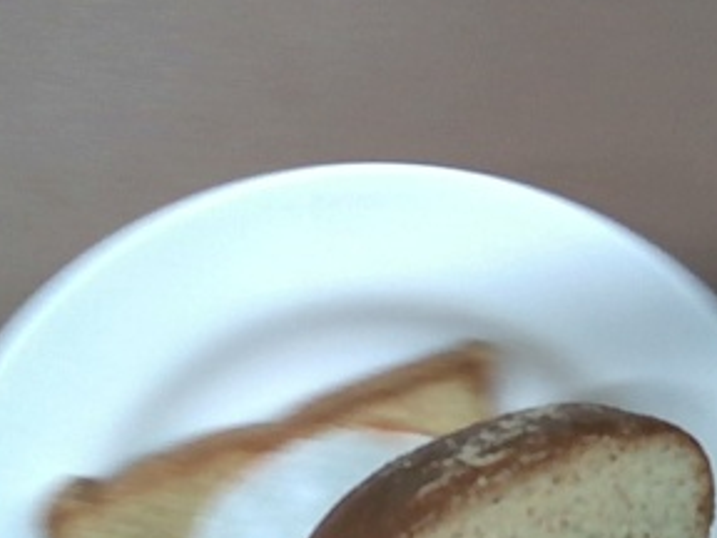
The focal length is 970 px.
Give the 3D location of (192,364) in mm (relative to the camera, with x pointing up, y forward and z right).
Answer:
(-24, 239, -40)

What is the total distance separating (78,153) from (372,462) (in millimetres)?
109

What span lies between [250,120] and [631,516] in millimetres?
143

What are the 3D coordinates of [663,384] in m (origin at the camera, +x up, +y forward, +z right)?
(-0.029, 0.234, 0.076)

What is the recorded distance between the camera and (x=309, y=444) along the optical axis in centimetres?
24.6

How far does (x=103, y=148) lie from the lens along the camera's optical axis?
0.256m

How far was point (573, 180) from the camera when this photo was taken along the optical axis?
256 mm

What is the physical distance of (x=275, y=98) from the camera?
0.254 m

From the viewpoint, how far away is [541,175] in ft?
0.840

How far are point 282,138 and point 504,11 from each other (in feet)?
0.214

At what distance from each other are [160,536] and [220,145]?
0.101m

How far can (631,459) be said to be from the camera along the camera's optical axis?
164mm

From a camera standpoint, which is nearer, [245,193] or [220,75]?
[245,193]

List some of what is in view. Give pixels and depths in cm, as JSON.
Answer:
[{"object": "white plate", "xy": [133, 349], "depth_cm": 23.4}]

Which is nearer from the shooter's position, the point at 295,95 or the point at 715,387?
the point at 715,387

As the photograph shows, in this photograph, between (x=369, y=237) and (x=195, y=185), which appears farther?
(x=195, y=185)

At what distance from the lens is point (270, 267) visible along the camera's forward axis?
0.760ft

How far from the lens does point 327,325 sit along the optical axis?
0.241 m
